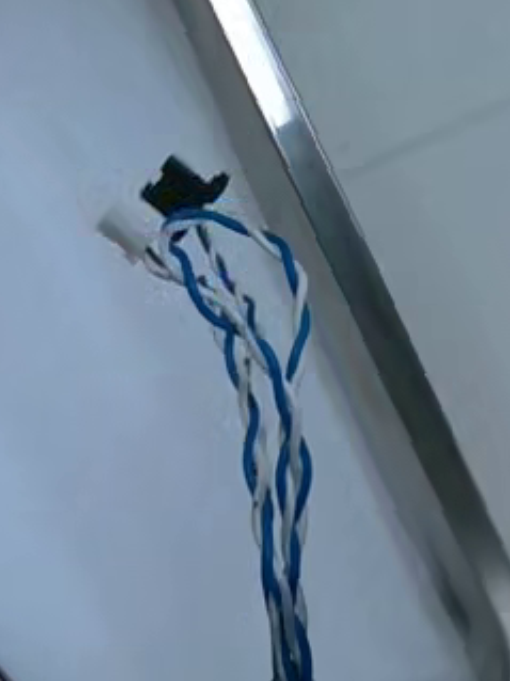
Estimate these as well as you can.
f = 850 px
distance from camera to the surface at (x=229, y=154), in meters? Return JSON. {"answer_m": 0.256}
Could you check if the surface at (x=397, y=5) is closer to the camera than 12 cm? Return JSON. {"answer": false}
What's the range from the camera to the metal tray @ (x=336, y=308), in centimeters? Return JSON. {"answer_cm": 25.5}
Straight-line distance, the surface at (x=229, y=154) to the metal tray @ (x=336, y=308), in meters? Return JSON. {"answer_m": 0.056}
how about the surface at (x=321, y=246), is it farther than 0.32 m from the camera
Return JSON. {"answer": false}
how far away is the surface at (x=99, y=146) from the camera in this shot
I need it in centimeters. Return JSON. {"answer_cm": 25.2}
